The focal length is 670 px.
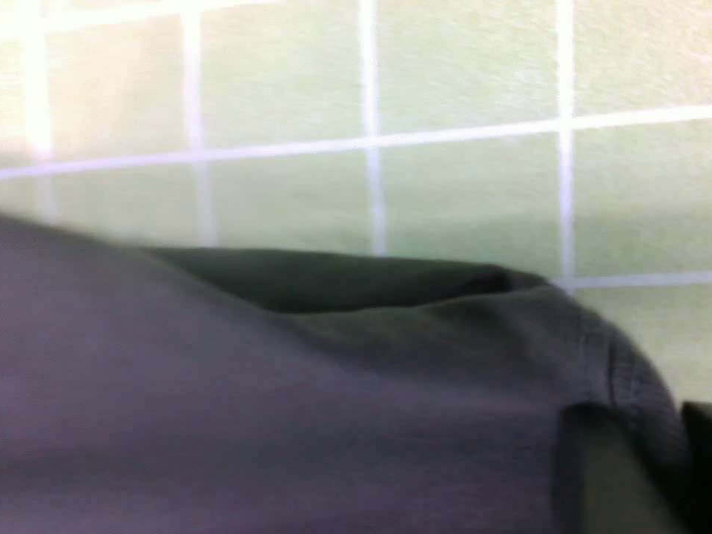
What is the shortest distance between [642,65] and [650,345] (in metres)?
0.06

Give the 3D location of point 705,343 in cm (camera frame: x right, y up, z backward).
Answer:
(8.0, -1.7, -15.1)

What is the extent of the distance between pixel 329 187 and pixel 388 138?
0.062 ft

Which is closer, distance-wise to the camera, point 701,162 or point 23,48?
point 701,162

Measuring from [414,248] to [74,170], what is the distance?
0.09 m

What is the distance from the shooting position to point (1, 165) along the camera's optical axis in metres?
0.19

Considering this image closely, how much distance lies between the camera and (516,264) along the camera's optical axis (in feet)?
0.53

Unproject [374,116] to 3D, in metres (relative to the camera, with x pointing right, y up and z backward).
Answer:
(0.004, 0.036, -0.162)

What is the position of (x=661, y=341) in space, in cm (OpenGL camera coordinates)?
(7.1, -1.7, -15.3)

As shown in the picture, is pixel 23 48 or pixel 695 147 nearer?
pixel 695 147

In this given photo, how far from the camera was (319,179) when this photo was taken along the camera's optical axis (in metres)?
0.17

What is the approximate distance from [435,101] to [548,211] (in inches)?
1.45

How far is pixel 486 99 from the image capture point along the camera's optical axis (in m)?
0.15

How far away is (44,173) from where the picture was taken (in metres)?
0.18

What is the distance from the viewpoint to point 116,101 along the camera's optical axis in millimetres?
177

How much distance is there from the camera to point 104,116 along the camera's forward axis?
178mm

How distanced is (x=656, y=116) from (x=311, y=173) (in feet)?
0.27

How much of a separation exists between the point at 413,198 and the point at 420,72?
0.096 feet

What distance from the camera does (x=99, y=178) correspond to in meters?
0.18

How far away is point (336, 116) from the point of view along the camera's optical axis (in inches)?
6.46
